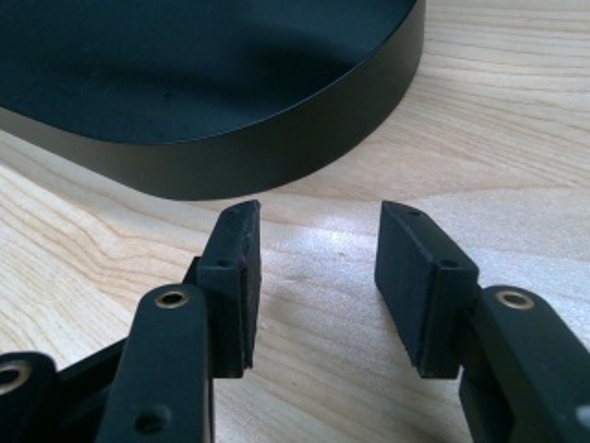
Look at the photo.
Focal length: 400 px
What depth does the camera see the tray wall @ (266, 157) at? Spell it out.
twelve centimetres

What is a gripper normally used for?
It is normally used for grasping and holding objects.

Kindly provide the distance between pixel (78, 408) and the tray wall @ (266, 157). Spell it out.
eight centimetres

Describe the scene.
A black, shallow container with a rounded corner sits on a light wood-grain surface. In the foreground, the two black jaws of a gripper are open with nothing between them.

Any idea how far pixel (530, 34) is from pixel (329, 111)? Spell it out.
nine centimetres

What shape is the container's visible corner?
The container's visible corner is smoothly rounded.

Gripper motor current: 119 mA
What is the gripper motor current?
The gripper motor current is 119 mA.

